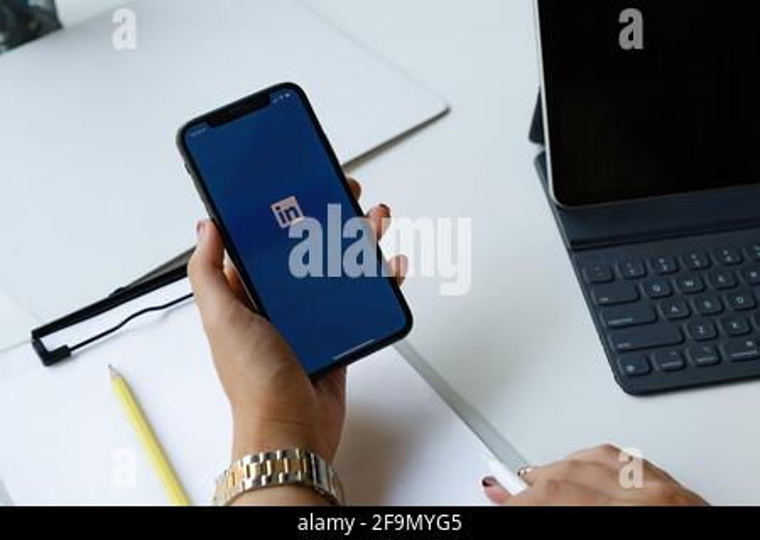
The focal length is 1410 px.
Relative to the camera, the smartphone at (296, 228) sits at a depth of 0.72 metres.
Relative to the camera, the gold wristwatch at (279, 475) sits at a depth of 0.67 metres.
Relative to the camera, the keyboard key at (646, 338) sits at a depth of 0.74 metres.
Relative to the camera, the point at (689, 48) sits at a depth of 0.75 metres.
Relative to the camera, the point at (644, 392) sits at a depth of 0.72 metres.
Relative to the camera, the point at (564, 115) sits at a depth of 0.76 metres.
